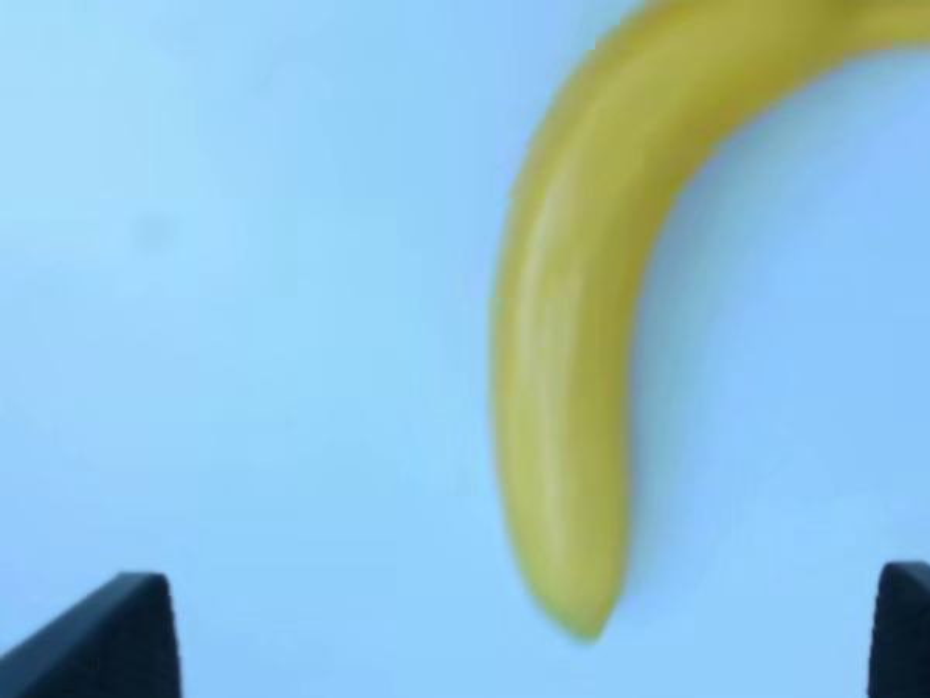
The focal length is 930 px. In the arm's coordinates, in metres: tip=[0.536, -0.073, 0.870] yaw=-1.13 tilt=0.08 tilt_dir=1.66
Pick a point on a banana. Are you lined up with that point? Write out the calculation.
Banana: pixel (687, 70)
Where the gripper would land: (544, 333)
Error right in the image ≈ 0.031 m
Error up in the image ≈ 0.061 m
Image right, in the arm's axes = (cos(yaw), sin(yaw)) = (cos(-1.13), sin(-1.13)) = (0.427, -0.904)
Image up, in the arm's axes = (-sin(yaw), cos(yaw)) = (0.904, 0.427)
Move = error right × image right + error up × image up = 0.031 × (0.427, -0.904) + 0.061 × (0.904, 0.427) = (0.068, -0.002) m
Target = tip + move = (0.536, -0.073) + (0.068, -0.002) = (0.604, -0.075) m
Distance to move = √(0.068² + (-0.002)²) = 0.068 m
Lined up (within 0.02 m)? 0.068 ≥ 0.02, so no
